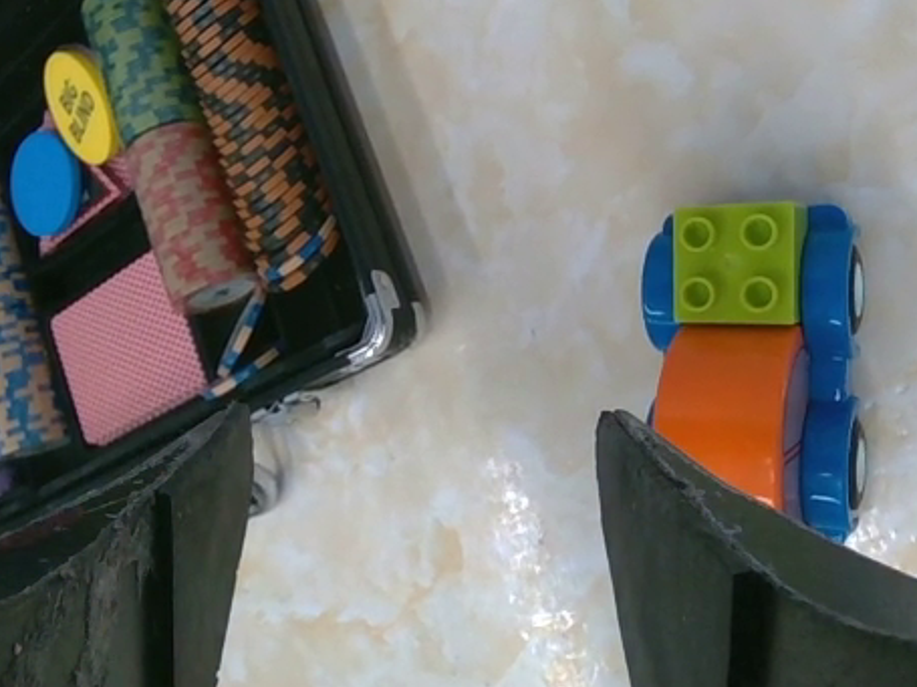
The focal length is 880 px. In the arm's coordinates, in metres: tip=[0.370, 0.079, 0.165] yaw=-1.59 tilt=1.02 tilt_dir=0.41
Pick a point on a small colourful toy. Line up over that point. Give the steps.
Small colourful toy: pixel (750, 268)
Going straight down, the gripper lands at: (698, 378)
Gap right in the image ~ 0.026 m
Gap up in the image ~ 0.033 m
Image right, in the arm's axes = (cos(yaw), sin(yaw)) = (cos(-1.59), sin(-1.59)) = (-0.019, -1.000)
Image up, in the arm's axes = (-sin(yaw), cos(yaw)) = (1.000, -0.019)
Move = gap right * image right + gap up * image up = 0.026 * (-0.019, -1.000) + 0.033 * (1.000, -0.019) = (0.033, -0.027) m
New position = tip + move = (0.370, 0.079) + (0.033, -0.027) = (0.403, 0.052) m
Distance to move = sqrt(0.033**2 + (-0.027)**2) = 0.043 m
Lined up before the move (within 0.02 m)? 0.043 >= 0.02, so no
